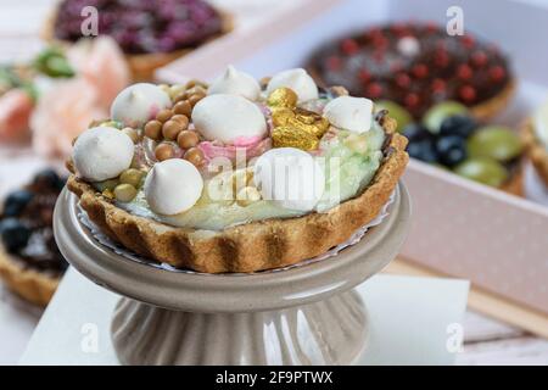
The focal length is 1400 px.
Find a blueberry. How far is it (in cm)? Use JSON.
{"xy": [458, 126], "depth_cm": 58.8}
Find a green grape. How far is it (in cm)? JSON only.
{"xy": [495, 143], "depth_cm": 58.3}
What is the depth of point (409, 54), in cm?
68.2
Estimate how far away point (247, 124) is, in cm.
34.4
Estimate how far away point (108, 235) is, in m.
0.345
